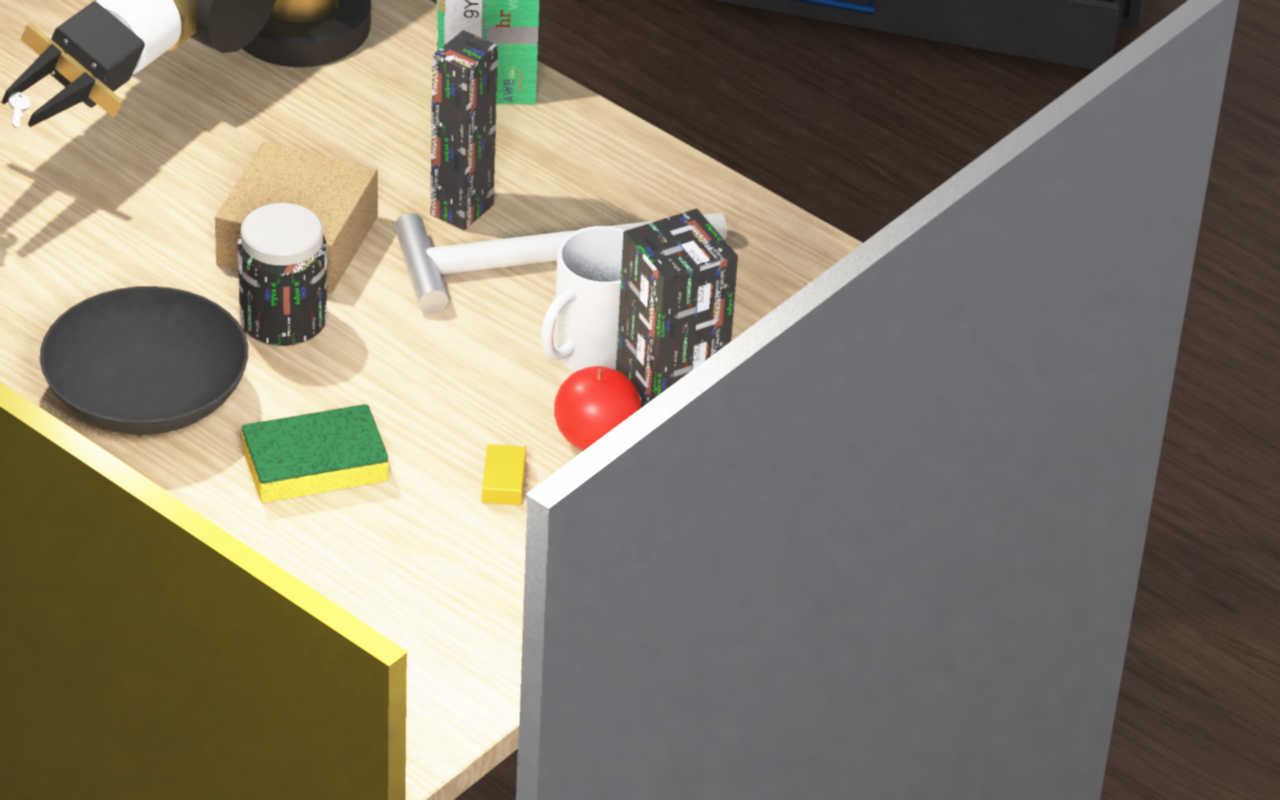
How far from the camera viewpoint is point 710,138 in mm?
5274

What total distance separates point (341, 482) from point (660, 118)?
189.7cm

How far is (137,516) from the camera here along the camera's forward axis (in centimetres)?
319.5

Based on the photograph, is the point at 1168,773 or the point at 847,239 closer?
the point at 847,239

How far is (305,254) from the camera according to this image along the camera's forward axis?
355.2 centimetres

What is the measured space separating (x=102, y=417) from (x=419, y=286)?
1.105 ft

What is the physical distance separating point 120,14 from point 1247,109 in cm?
209.5

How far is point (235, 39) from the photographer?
3796 millimetres

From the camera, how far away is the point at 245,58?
3.922 m

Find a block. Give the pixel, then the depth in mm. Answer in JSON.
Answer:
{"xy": [504, 474], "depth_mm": 3478}

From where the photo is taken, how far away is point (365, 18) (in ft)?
12.887

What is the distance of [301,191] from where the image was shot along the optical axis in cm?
368.6

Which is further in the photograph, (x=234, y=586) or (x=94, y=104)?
(x=94, y=104)

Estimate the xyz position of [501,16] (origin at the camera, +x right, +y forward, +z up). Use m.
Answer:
(-0.128, 3.818, 0.355)

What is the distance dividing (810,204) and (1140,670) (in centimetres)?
87.5

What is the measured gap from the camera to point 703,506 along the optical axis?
9.845 feet

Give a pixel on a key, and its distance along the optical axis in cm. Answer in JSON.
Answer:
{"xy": [19, 106], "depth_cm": 362.7}

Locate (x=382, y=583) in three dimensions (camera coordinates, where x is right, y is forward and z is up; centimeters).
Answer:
(-21.2, 339.9, -15.1)

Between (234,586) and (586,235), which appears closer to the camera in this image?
(234,586)
